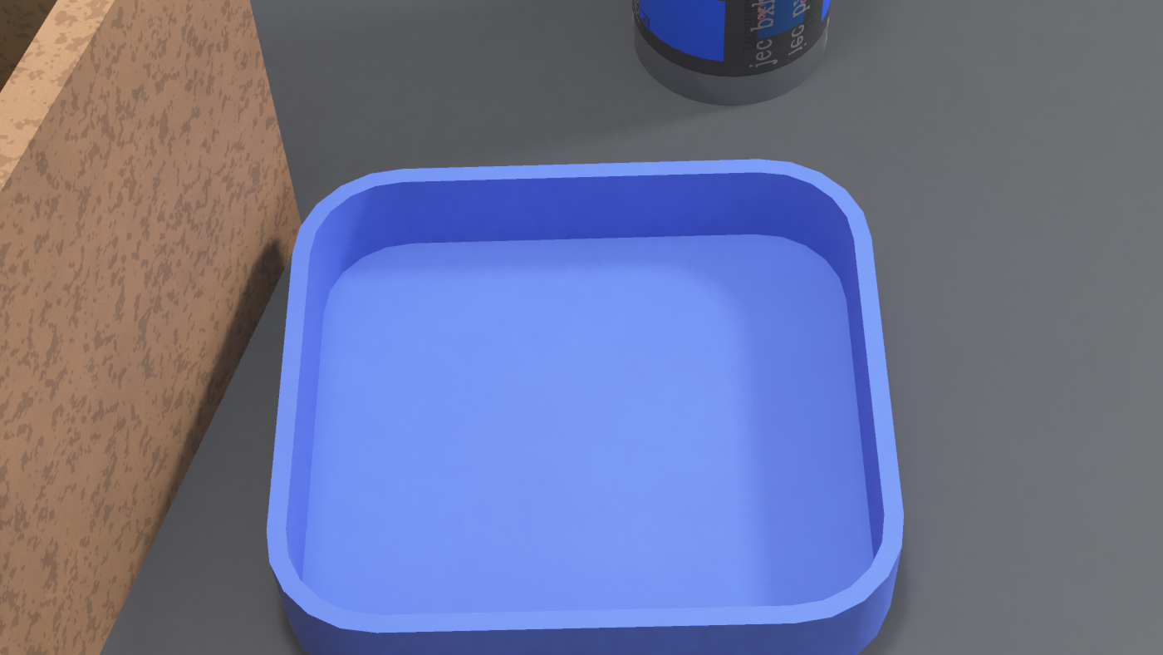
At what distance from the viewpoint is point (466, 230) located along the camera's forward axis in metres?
0.669

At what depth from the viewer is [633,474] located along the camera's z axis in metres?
0.620

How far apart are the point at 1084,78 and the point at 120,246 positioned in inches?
13.73

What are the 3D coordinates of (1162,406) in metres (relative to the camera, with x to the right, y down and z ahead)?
(0.181, 0.024, 0.631)

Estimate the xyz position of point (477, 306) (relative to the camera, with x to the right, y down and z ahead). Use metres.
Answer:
(-0.034, -0.007, 0.659)

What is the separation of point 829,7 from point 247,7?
0.217 meters

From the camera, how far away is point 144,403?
1.920 feet

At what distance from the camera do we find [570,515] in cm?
61.2

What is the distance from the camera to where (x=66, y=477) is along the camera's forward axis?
54.5 cm

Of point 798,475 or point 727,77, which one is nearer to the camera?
point 798,475

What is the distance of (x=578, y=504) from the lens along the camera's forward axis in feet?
2.014

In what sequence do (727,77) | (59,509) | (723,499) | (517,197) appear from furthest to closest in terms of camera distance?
(727,77) → (517,197) → (723,499) → (59,509)

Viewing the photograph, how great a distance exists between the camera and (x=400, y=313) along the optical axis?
658 millimetres

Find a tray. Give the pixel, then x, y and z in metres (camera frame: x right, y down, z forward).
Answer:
(586, 416), at (0.001, 0.028, 0.632)

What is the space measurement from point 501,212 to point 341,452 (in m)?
0.096

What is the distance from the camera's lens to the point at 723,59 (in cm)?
69.0

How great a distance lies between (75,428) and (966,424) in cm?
26.9

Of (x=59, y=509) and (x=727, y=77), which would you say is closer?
(x=59, y=509)
